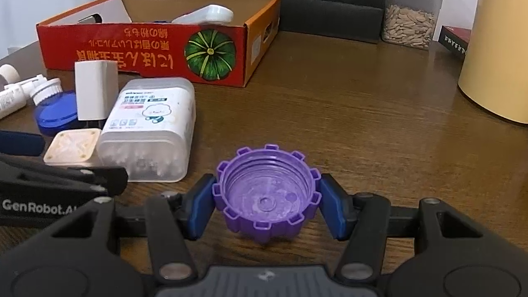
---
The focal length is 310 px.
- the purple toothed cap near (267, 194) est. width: 4.6 cm
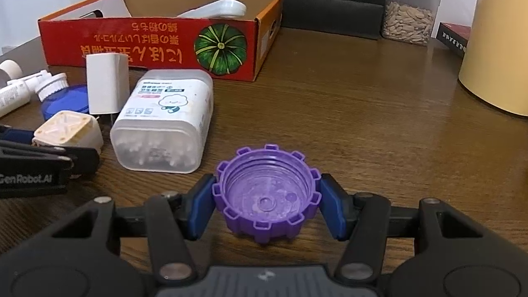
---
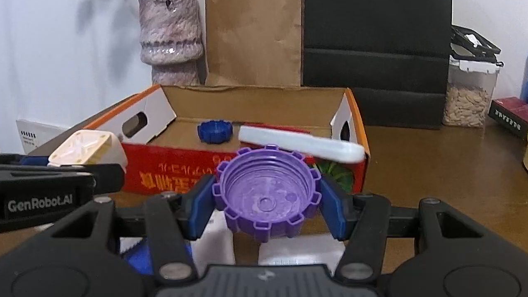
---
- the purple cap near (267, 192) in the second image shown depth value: 14.2 cm
